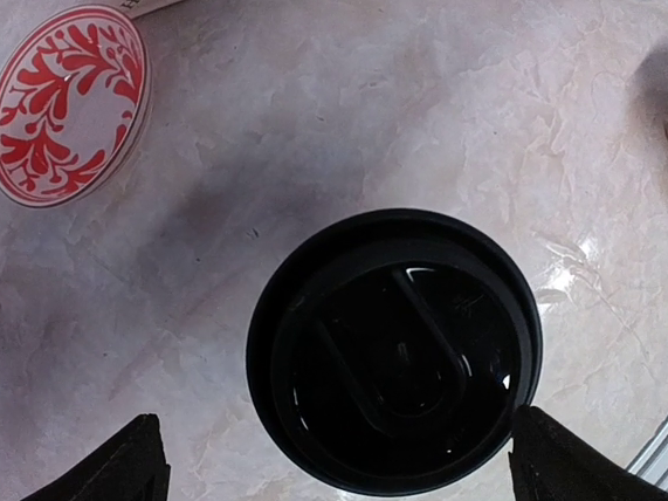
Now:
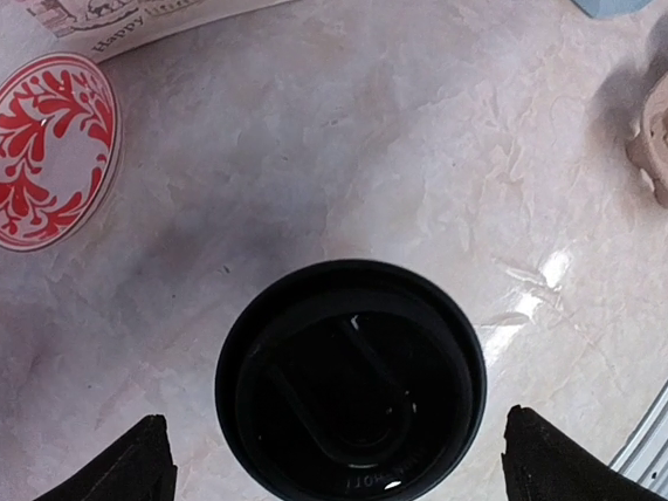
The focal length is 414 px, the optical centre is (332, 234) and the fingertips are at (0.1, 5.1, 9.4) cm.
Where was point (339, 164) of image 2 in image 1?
[377, 127]
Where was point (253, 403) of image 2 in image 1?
[291, 361]
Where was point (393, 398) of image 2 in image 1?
[448, 360]
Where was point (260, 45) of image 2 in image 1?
[296, 5]
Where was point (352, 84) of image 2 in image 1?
[391, 48]
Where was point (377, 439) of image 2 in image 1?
[427, 409]
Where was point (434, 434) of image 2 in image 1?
[490, 401]
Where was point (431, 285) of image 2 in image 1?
[488, 240]
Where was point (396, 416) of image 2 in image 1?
[448, 382]
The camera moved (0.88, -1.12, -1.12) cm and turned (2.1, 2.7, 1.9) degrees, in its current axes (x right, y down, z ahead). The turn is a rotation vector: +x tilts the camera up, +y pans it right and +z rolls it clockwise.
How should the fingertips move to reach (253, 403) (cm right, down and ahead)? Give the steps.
Same point in image 1: (291, 361)
Lens distortion: too large to triangulate
Estimated depth ≈ 11.2 cm
Right of the camera ≈ -2.3 cm
Down from the camera ≈ 4.9 cm
From the fingertips = (right, down, depth) - fingertips = (-2.3, 4.9, 11.2) - (0.1, 5.1, 9.4) = (-2.4, -0.2, 1.8) cm
Is that point where the fingertips would close? no
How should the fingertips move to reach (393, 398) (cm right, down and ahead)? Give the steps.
Same point in image 1: (448, 360)
Lens distortion: small
Corrected for the turn = (448, 360) rotated by (-2.1, -2.7, -1.9) degrees = (433, 371)
Parallax in x = 433 - 393 = 40 px
Pixels from centre = 433 - 332 = 101 px
Depth = (focal length × move right - pixels from centre × move ahead) / parallax = (414 × 0.88 - 101 × (-1.12)) / 40 = (364.32 - (-113.12)) / 40 = 477.44 / 40 = 11.9 cm
Right of the camera ≈ 1.9 cm
Down from the camera ≈ 5.0 cm
From the fingertips = (right, down, depth) - fingertips = (1.9, 5.0, 11.9) - (0.1, 5.1, 9.4) = (1.8, -0.1, 2.5) cm
Is that point where the fingertips would close? no
